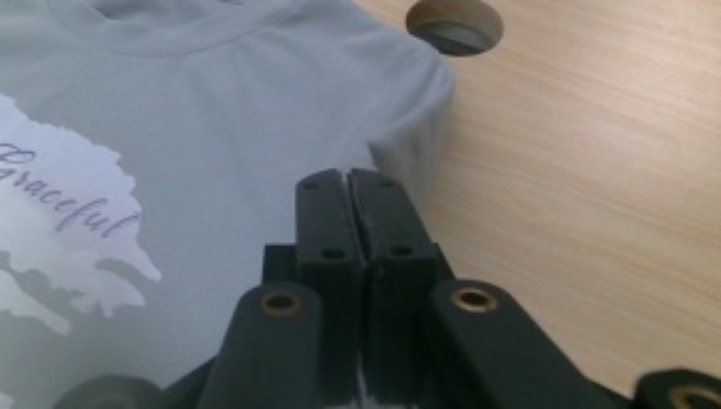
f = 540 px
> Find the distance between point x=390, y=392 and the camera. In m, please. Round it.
about 0.08 m
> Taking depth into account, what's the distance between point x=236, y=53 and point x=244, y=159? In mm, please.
about 68 mm
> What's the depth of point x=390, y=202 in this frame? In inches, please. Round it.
about 4 in
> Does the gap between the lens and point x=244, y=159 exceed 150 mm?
yes
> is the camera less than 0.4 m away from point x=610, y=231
yes
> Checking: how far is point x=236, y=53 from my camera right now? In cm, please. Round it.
about 26 cm
